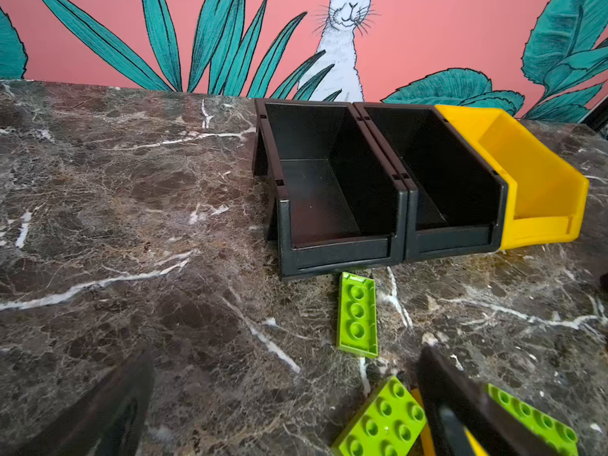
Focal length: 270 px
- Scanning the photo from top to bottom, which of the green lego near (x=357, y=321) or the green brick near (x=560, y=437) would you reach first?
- the green lego
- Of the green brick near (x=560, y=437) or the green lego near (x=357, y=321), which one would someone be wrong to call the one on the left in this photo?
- the green brick
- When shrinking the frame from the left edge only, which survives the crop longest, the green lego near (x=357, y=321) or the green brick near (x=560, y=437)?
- the green brick
